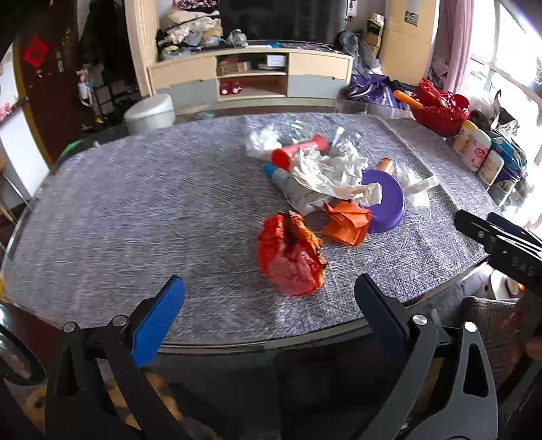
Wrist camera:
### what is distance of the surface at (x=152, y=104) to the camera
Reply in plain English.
The camera is 97.2 centimeters from the surface at (x=152, y=104).

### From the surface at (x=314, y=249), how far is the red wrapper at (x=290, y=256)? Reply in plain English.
Somewhere around 1.9 centimeters.

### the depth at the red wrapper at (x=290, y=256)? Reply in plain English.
The camera is 15.6 centimeters from the red wrapper at (x=290, y=256).

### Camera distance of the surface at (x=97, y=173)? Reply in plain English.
I'd estimate 28.0 centimeters.

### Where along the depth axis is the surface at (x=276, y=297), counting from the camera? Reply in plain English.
About 16.4 centimeters from the camera.

